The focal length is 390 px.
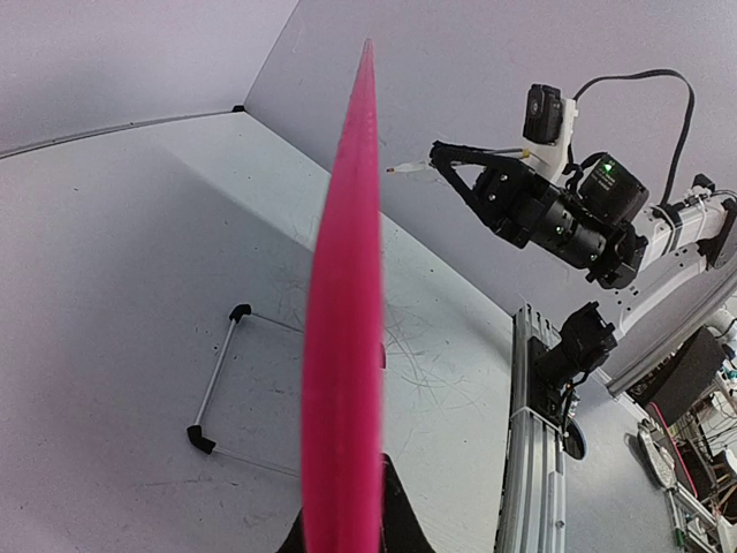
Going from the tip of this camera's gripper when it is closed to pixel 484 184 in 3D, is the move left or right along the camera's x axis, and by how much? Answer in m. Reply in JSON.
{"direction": "right", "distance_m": 0.113}

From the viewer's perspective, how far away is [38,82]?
1.124 feet

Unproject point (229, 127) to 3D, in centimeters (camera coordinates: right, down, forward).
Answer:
(-24.3, -26.8, 68.1)

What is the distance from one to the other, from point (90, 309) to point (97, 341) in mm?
34

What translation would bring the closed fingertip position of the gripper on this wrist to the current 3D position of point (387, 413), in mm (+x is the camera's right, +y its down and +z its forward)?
(30, 100, 302)

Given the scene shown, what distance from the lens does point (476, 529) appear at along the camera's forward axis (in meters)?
0.33

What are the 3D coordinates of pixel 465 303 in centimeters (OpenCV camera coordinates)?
(19.0, 6.0, 67.5)

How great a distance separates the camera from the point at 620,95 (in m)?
0.55

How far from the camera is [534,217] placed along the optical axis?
31.4 centimetres

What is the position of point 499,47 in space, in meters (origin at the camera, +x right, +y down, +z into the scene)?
(0.250, -0.394, 0.592)

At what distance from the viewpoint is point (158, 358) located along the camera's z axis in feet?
0.98

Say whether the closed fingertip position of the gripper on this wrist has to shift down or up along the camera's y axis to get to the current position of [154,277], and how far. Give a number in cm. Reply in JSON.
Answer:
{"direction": "up", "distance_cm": 4.4}

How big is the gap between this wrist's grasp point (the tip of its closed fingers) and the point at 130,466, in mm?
226

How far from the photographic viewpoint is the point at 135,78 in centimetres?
48.7

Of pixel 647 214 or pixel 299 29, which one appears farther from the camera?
pixel 299 29

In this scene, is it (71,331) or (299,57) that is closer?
(71,331)

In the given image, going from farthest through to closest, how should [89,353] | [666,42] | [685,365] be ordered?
1. [685,365]
2. [666,42]
3. [89,353]

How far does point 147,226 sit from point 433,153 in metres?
0.32

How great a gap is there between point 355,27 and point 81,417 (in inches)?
29.54

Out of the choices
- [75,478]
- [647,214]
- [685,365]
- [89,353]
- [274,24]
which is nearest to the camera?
[75,478]

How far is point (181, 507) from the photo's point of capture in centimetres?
22.3

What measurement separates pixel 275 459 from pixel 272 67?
751 millimetres

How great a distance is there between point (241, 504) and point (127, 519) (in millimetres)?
87

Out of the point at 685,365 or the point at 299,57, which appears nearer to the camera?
the point at 299,57

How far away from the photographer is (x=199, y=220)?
45.5cm

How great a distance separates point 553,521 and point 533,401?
0.20 metres

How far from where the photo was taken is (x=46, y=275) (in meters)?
0.28
